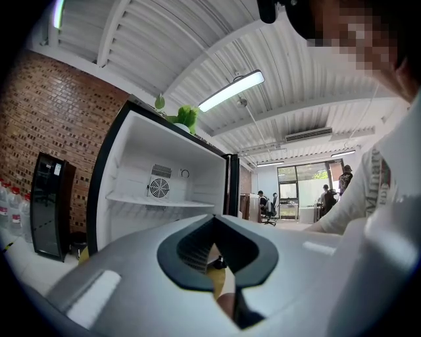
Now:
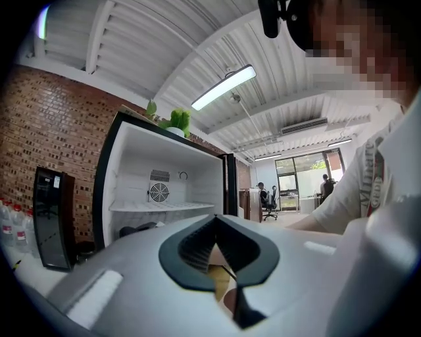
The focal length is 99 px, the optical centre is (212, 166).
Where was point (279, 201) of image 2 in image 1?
[278, 208]
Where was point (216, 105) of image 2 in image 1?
[222, 108]
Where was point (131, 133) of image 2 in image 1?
[137, 123]
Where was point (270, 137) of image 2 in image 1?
[274, 143]
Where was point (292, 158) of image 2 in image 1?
[294, 167]
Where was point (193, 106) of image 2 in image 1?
[200, 107]
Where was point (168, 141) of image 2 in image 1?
[174, 135]
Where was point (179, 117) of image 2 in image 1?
[186, 114]
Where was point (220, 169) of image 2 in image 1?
[223, 169]
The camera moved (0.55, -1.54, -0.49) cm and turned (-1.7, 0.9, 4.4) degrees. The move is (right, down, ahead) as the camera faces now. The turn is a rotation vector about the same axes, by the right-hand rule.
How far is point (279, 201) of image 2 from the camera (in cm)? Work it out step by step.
In image 1: (278, 208)
Lens distortion: too large to triangulate
Depth ≈ 381.8 cm
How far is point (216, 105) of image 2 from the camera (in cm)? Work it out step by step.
In image 1: (222, 108)
Lens distortion: too large to triangulate
Depth ≈ 207.6 cm
